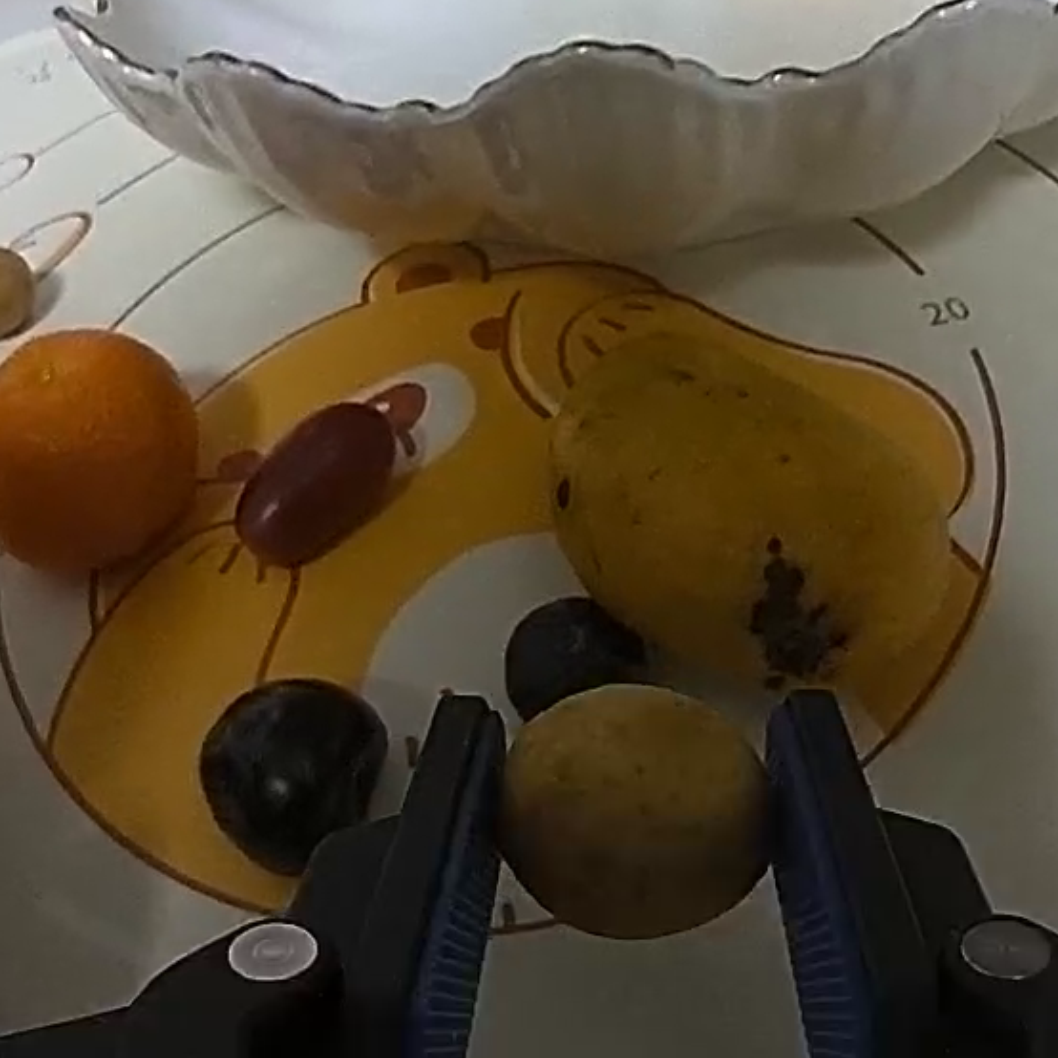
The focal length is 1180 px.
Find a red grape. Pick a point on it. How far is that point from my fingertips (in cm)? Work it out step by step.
Where the fingertips would meet: pixel (641, 743), depth ≈ 12.9 cm
Red grape: pixel (317, 472), depth ≈ 19.8 cm
Forward = object depth − fingertip depth = 19.8 − 12.9 = 6.9 cm
Right of the fingertips ≈ -5.5 cm
Down from the fingertips ≈ -2.7 cm
Total distance = √(forward² + right² + down²) = √(6.9² + (-5.5)² + (-2.7)²) = 9.2 cm
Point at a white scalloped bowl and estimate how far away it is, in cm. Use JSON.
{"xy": [617, 100], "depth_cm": 17.3}
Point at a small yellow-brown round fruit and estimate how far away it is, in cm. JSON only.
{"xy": [633, 816], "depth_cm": 10.2}
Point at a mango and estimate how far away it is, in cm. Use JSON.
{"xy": [741, 531], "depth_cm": 15.0}
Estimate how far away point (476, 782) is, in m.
0.102
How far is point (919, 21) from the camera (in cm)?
17.0
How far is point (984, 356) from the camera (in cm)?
22.2
